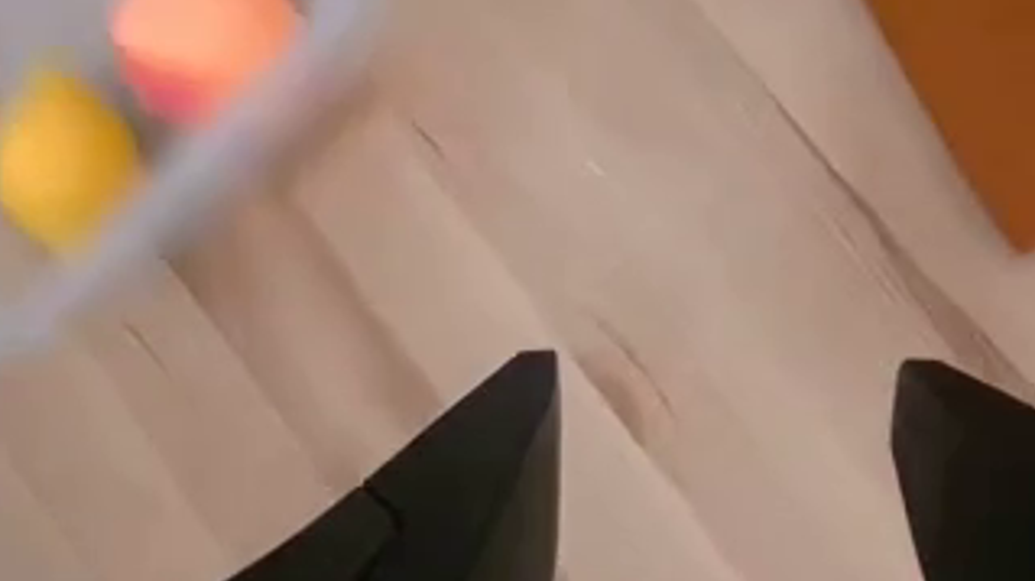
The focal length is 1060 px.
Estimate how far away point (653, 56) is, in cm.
29.9
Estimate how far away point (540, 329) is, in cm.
31.1
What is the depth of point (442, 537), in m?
0.067
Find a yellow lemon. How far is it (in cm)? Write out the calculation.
Position in the image: (60, 144)
Edge pixels: (6, 209), (109, 106)
Apparent span = √((109 - 6)² + (209 - 106)²) = 146 px
Physical span ≈ 4.3 cm
Distance = focal length · physical span / apparent span = 1060 · 4.3 / 146 = 31.2 cm
